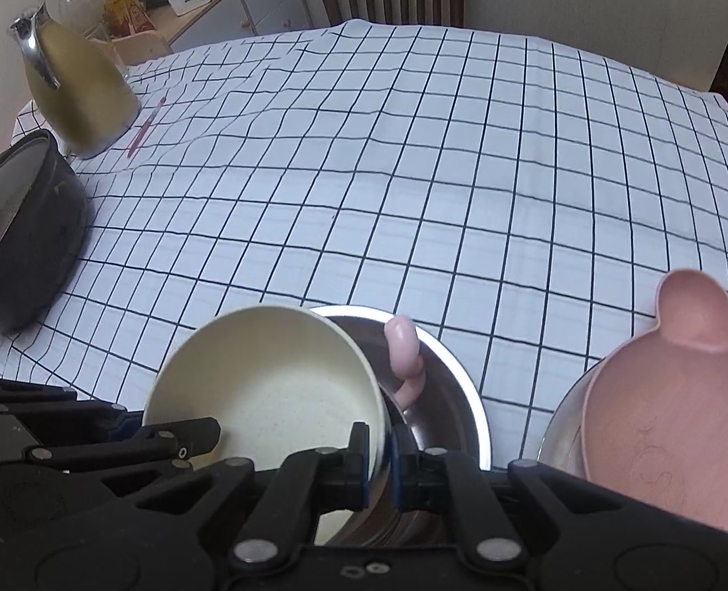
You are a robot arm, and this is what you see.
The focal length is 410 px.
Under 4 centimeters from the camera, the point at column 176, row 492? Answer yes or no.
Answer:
No
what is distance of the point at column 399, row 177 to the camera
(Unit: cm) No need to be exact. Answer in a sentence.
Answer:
Measured from the camera, the point at column 399, row 177 is 39 centimeters away.
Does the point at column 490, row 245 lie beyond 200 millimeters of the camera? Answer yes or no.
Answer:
Yes
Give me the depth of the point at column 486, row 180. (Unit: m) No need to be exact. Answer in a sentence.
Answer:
Measured from the camera, the point at column 486, row 180 is 0.37 meters away.
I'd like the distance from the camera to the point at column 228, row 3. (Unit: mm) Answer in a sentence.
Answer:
Relative to the camera, the point at column 228, row 3 sits at a depth of 773 millimeters.
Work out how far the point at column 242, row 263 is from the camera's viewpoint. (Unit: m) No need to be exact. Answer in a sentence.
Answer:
Along the camera's viewing axis, the point at column 242, row 263 is 0.37 meters out.
